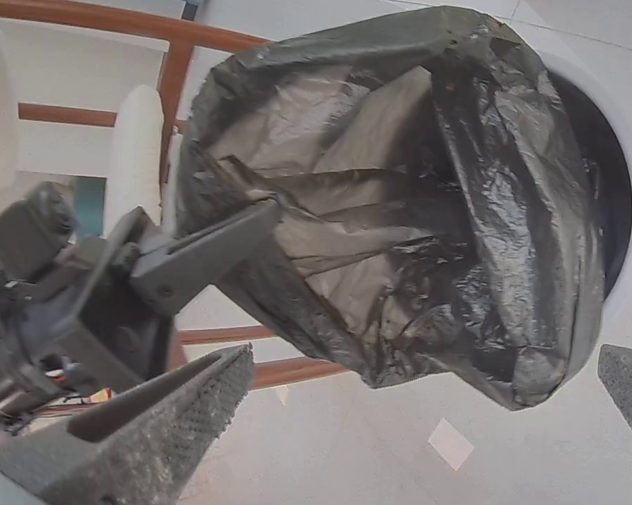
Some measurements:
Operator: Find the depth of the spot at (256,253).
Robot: Its depth is about 18.8 centimetres.
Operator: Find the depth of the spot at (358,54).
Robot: Its depth is about 15.1 centimetres.
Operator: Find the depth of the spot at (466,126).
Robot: Its depth is about 16.7 centimetres.
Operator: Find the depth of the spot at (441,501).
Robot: Its depth is about 60.2 centimetres.
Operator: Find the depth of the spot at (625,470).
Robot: Its depth is about 32.7 centimetres.
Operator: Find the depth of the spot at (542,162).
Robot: Its depth is about 13.9 centimetres.
